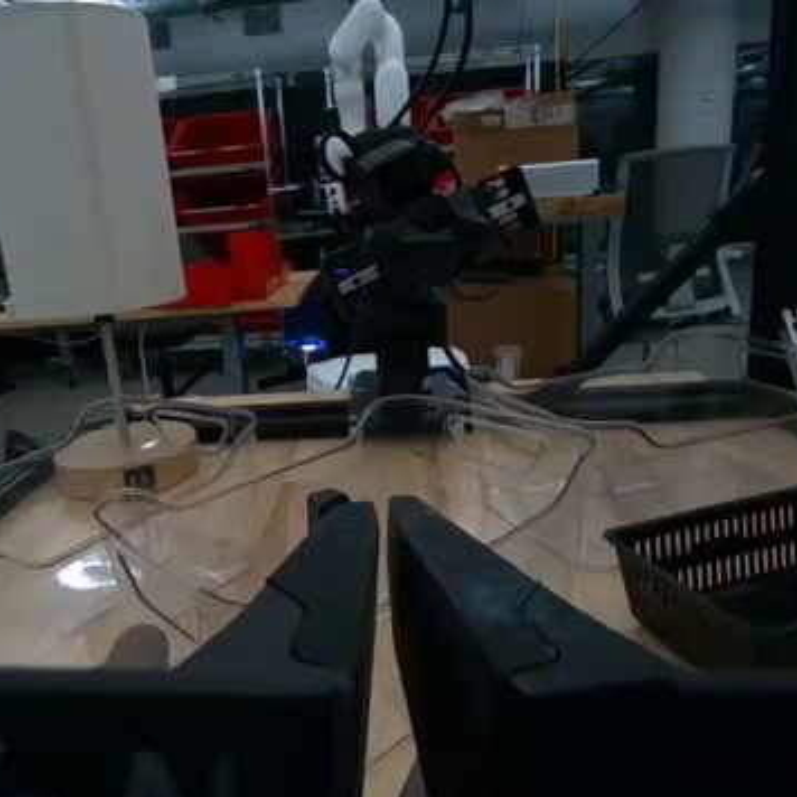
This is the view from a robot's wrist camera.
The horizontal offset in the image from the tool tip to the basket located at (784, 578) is 10.9 inches right.
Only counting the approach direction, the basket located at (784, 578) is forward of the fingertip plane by 11.5 inches.
